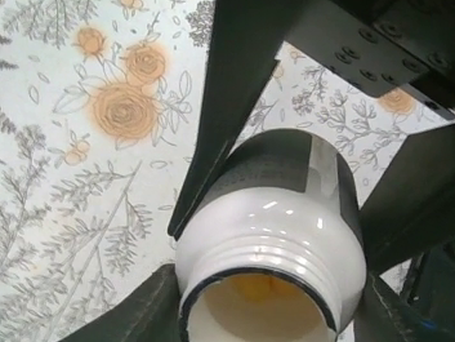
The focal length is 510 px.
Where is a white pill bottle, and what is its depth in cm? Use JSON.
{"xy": [270, 266], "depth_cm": 11.0}
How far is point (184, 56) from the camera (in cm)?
36.8
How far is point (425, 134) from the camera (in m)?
0.169
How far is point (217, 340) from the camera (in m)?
0.120
